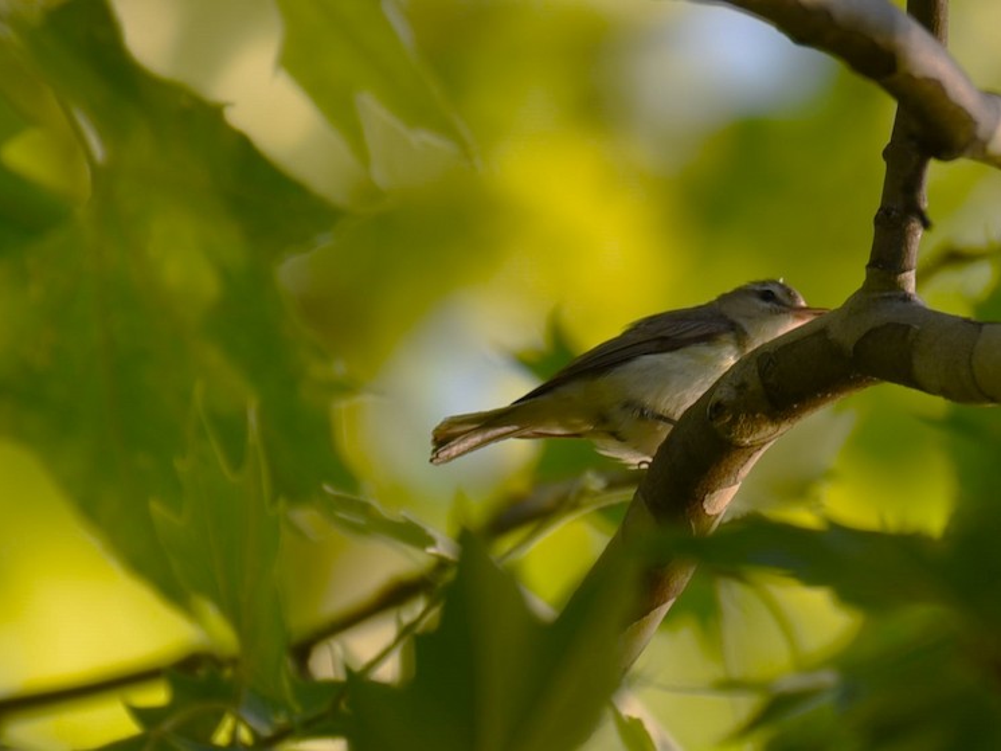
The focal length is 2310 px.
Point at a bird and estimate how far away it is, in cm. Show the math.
Pixel: (636, 379)
Edge pixels: (436, 462), (822, 308)
Apparent span = sqrt((822 - 436)**2 + (462 - 308)**2) = 416 px
Real span ~ 12.0 cm
Depth = focal length * real span / apparent span = 2310 * 12.0 / 416 = 66.6 cm
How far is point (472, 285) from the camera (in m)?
0.74
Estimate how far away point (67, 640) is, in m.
0.65
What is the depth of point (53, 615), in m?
0.66
